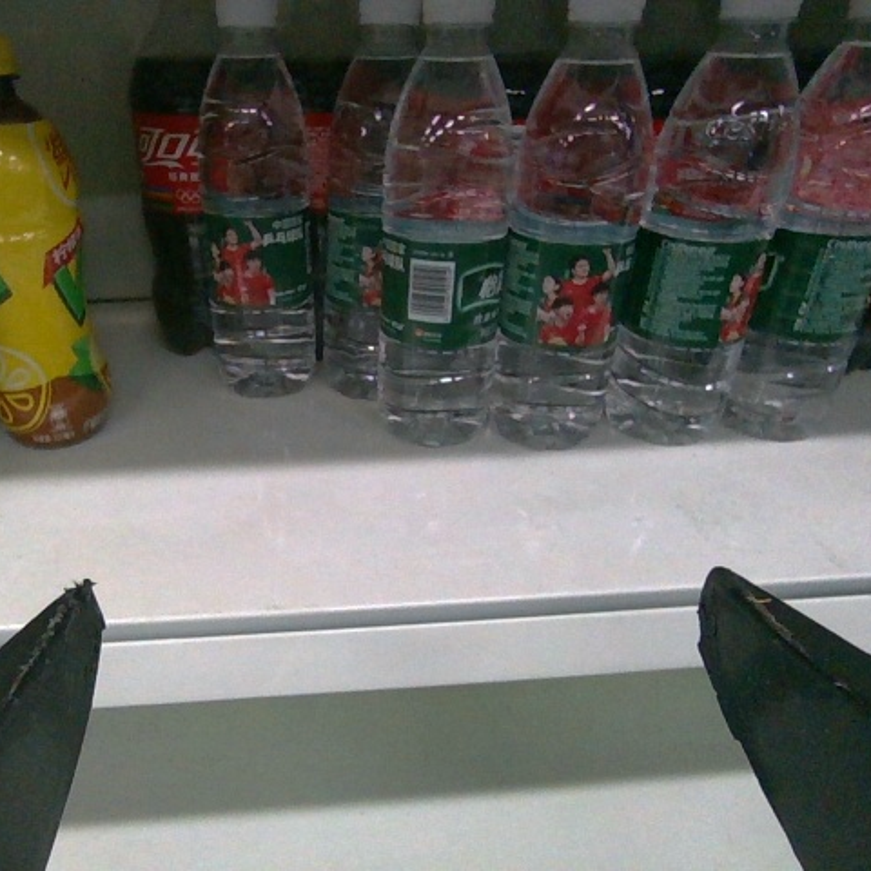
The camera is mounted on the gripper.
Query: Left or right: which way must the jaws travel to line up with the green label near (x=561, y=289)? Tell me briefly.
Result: The green label near (x=561, y=289) lies to the gripper's right.
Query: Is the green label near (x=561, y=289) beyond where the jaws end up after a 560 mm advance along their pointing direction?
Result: no
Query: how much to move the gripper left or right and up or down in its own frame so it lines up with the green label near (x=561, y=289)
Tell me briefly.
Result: Go 104 mm to the right and 38 mm down.
